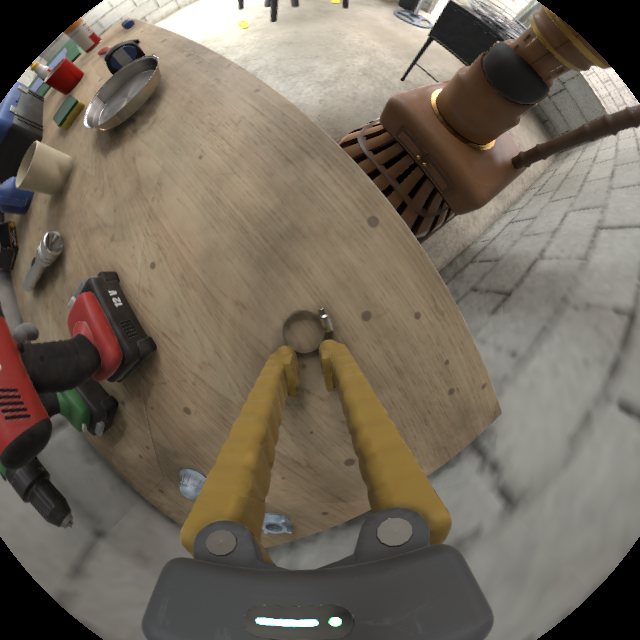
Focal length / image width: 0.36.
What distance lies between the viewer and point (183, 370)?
0.24 meters

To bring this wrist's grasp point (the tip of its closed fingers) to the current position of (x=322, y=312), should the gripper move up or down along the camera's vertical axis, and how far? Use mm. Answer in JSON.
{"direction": "up", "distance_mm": 51}

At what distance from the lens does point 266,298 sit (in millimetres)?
228

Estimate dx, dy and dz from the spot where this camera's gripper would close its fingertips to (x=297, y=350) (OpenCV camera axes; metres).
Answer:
(-0.012, -0.013, 0.003)

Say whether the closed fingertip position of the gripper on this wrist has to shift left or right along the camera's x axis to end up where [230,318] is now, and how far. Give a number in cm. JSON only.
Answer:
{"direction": "left", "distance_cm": 8.2}

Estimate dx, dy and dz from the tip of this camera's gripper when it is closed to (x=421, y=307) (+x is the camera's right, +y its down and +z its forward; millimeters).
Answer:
(122, -58, 9)

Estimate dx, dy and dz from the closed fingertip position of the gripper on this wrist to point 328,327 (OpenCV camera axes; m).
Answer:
(0.019, -0.037, -0.006)

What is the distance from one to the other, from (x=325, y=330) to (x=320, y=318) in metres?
0.01

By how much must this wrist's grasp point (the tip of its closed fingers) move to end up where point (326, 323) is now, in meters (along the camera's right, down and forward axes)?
(0.017, -0.041, -0.006)

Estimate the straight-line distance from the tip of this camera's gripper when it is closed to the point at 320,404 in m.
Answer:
0.06

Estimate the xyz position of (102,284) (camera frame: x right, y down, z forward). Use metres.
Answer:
(-0.247, -0.040, 0.181)

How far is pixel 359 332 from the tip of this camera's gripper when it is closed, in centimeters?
6.1

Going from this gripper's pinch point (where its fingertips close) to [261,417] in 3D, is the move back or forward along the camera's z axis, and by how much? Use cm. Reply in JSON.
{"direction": "back", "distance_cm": 11.4}

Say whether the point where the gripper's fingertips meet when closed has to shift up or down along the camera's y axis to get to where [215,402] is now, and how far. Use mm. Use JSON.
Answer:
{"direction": "down", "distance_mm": 53}

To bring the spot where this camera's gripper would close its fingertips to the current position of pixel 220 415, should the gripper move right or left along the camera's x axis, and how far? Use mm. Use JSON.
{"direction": "left", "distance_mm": 110}

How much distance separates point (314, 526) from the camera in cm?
29.6

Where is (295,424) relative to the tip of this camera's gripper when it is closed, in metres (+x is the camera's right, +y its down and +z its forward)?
(-0.018, 0.079, 0.025)

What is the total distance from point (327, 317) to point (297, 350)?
0.05 metres

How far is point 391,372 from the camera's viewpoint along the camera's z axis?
24.9 cm
